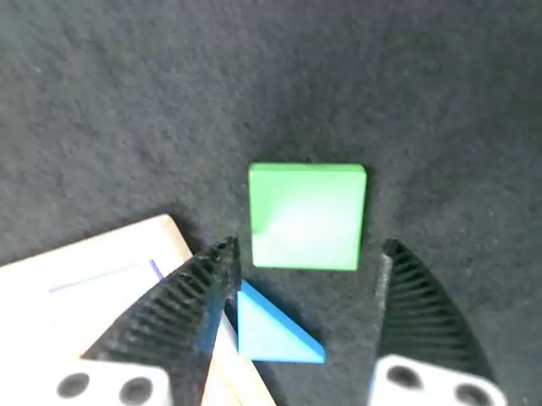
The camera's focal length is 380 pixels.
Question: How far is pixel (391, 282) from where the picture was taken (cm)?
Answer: 10.4 cm

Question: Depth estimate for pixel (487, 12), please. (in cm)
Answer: 10.0 cm

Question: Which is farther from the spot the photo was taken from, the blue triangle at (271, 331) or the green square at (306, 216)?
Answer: the blue triangle

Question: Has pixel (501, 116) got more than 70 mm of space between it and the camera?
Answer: yes

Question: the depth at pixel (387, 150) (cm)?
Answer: 11.9 cm

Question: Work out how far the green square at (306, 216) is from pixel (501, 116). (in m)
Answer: 0.064 m

